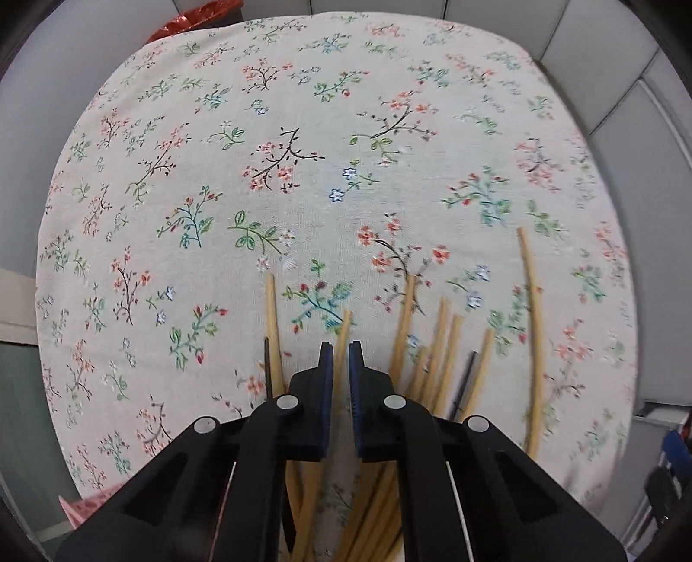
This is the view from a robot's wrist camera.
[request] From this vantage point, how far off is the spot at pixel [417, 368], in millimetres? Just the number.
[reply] 137
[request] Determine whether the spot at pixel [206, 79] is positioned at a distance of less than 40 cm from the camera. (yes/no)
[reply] Yes.
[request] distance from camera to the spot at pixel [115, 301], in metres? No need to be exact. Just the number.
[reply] 0.16
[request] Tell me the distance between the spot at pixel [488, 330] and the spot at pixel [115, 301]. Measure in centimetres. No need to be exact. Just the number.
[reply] 27
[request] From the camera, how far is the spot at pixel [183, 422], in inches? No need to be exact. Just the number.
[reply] 5
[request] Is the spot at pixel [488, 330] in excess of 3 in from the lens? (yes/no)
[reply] Yes.
